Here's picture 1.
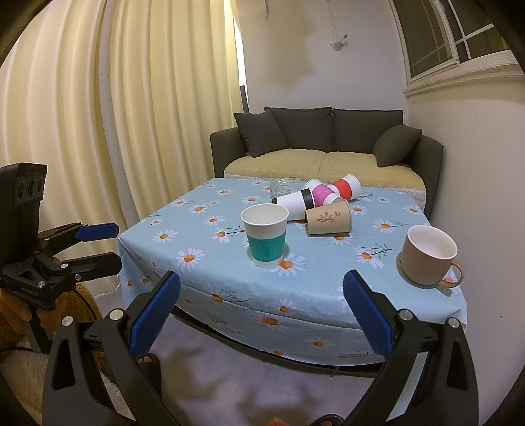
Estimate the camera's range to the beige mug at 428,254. 208 millimetres
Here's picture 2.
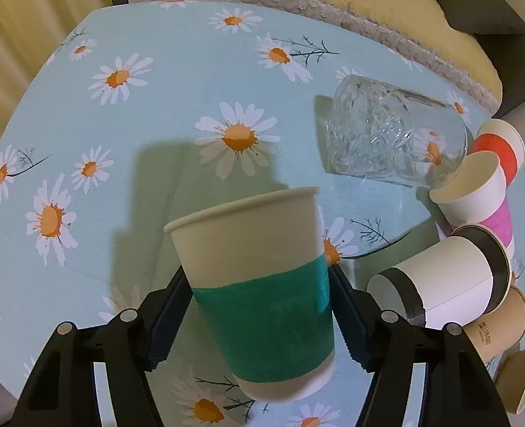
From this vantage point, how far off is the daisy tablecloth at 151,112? 159 millimetres
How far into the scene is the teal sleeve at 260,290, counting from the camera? 83 millimetres
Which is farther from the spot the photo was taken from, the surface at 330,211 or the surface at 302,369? the surface at 330,211
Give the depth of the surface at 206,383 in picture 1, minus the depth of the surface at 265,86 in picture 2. 280 millimetres
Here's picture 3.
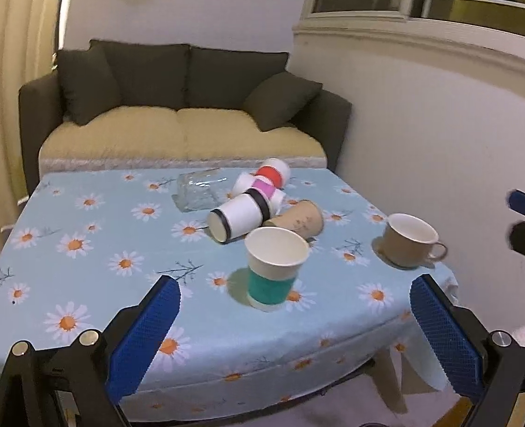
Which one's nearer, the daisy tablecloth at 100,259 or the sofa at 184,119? the daisy tablecloth
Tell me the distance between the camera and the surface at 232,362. 309 millimetres
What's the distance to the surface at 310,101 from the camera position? 1234 millimetres
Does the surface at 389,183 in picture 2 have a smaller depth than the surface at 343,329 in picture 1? yes
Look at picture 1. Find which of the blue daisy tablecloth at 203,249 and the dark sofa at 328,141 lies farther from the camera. the dark sofa
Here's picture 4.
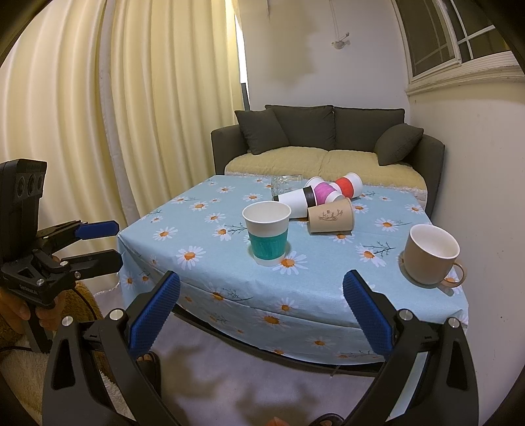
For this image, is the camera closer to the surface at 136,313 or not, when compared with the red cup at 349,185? yes
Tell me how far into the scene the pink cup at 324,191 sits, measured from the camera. 463 millimetres
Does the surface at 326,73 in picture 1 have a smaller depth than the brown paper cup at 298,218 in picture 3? no
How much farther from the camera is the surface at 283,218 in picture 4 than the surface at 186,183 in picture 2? 138 millimetres
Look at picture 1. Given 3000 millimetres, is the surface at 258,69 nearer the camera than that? yes
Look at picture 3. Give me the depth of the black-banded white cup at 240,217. 464 millimetres
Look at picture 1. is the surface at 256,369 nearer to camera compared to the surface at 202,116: yes
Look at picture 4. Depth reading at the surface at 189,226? 480 millimetres
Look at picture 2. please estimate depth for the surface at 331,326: 100 millimetres
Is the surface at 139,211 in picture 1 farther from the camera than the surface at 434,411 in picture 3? yes
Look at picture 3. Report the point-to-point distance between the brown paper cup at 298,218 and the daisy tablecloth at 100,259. 327 millimetres
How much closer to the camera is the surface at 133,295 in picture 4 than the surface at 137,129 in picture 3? 509 millimetres
